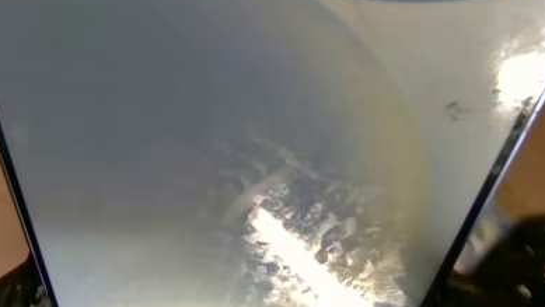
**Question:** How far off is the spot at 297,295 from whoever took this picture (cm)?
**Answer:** 9 cm

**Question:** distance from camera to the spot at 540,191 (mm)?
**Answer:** 889 mm

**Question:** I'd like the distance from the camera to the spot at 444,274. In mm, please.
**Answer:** 90 mm

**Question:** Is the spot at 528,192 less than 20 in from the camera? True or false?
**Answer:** false

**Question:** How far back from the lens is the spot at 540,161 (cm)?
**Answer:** 88 cm

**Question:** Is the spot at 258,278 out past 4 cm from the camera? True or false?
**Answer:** true

